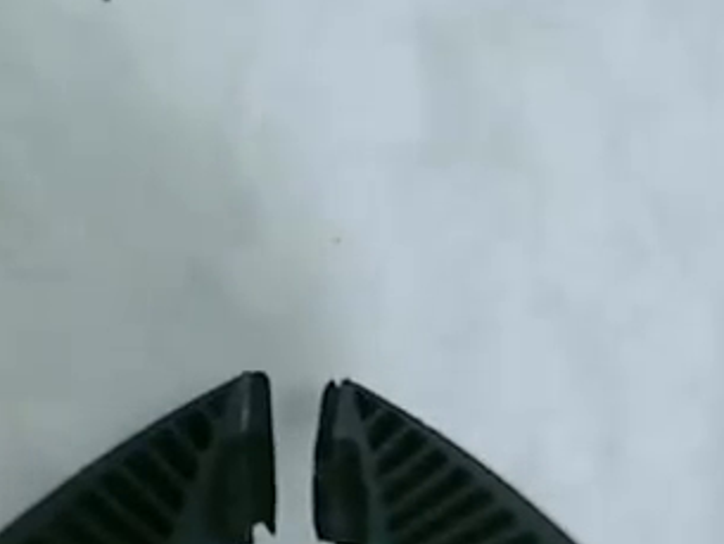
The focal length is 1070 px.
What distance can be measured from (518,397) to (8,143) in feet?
0.22

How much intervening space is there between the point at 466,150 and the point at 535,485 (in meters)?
0.04

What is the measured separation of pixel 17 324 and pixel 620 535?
0.08 m

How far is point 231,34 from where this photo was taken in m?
0.12

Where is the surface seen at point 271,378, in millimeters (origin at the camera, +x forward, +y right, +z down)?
(127, -11, 13)

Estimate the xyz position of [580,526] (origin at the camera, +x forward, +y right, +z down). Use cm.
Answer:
(13.3, 2.7, 3.1)

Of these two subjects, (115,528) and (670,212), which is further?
(670,212)

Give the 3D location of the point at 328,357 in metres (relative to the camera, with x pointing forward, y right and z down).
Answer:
(0.127, -0.004, 0.010)

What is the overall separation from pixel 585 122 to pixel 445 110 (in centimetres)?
1.6

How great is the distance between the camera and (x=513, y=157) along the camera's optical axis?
12.2cm

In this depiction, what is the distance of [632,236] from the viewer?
4.90 inches

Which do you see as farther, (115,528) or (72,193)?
(72,193)

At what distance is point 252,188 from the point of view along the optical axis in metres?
0.12

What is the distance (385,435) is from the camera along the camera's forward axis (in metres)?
0.12

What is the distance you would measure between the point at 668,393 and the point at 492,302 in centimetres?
2.4

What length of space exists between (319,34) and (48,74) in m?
0.03

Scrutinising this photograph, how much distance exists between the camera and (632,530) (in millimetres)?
134

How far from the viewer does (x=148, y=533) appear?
10.0cm

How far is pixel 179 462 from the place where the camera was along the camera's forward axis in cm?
11.2

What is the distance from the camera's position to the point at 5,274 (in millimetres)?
124
